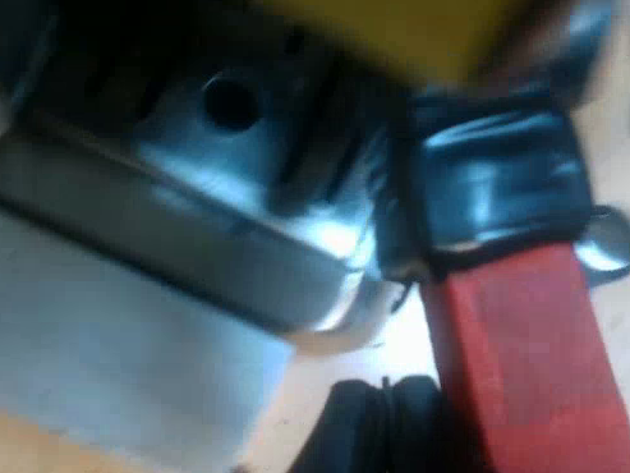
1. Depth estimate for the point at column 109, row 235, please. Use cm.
Approximately 24 cm.
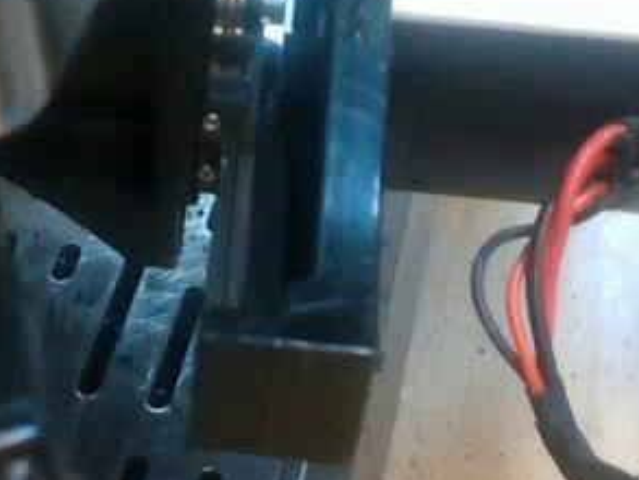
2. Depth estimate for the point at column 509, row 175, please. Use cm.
Approximately 19 cm.
